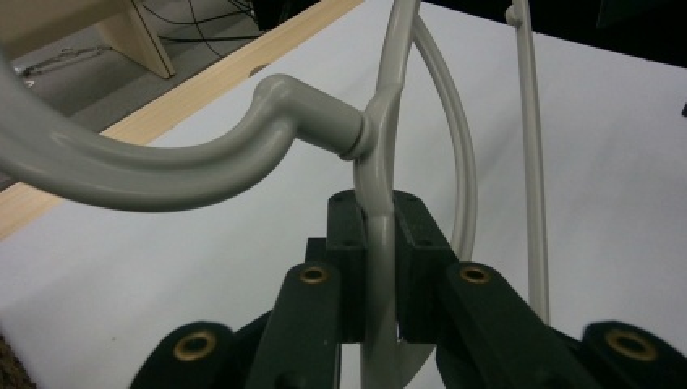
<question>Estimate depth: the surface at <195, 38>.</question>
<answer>1806 mm</answer>
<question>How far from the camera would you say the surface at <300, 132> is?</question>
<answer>81 mm</answer>
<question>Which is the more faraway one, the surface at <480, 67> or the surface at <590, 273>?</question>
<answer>the surface at <480, 67></answer>
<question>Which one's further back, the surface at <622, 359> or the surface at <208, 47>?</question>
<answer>the surface at <208, 47></answer>
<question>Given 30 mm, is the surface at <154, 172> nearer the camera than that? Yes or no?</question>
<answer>no</answer>
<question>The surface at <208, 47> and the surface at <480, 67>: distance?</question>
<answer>1675 mm</answer>
